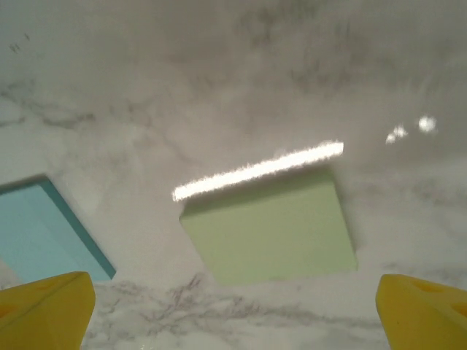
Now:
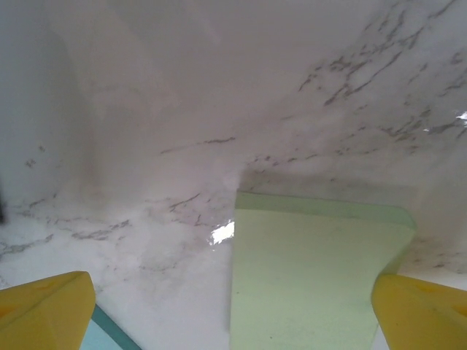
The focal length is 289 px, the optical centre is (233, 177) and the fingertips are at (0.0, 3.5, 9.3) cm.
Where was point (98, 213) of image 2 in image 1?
[69, 103]
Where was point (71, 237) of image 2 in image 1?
[42, 122]
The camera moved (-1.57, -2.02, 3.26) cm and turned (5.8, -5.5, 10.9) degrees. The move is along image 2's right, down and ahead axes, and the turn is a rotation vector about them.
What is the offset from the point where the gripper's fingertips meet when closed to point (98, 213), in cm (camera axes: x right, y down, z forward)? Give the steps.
Match in image 1: (69, 103)
Lens distortion: small
Corrected for the turn = (69, 103) rotated by (-5.8, 5.5, -10.9) degrees = (98, 164)
Disparity in y = 164 - 213 = -49 px
Pixels from centre = 164 - 177 = -13 px
Depth = (focal length * move down - pixels from centre * move ahead) / disparity = (289 * (-2.02) - (-13) * 3.26) / (-49) = (-583.78 - (-42.38)) / (-49) = -541.4 / (-49) = 11.0 cm
Right of the camera = (x - centre x) * depth / focal length = (98 - 233) * 11.0 / 289 = -5.1 cm
Down from the camera = (y - centre y) * depth / focal length = (213 - 177) * 11.0 / 289 = 1.4 cm
Offset = (right, down, depth) - fingertips = (-5.1, 1.4, 11.0) - (0.0, 3.5, 9.3) = (-5.1, -2.1, 1.7) cm
Between the fingers? no
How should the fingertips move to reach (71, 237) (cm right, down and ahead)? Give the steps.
Match in image 1: (42, 122)
Lens distortion: small
Corrected for the turn = (42, 122) rotated by (-5.8, 5.5, -10.9) degrees = (77, 186)
Disparity in y = 186 - 237 = -51 px
Pixels from centre = 186 - 177 = 9 px
Depth = (focal length * move down - pixels from centre * move ahead) / disparity = (289 * (-2.02) - 9 * 3.26) / (-51) = (-583.78 - 29.34) / (-51) = -613.12 / (-51) = 12.0 cm
Right of the camera = (x - centre x) * depth / focal length = (71 - 233) * 12.0 / 289 = -6.7 cm
Down from the camera = (y - centre y) * depth / focal length = (237 - 177) * 12.0 / 289 = 2.5 cm
Offset = (right, down, depth) - fingertips = (-6.7, 2.5, 12.0) - (0.0, 3.5, 9.3) = (-6.7, -1.0, 2.7) cm
Between the fingers? no
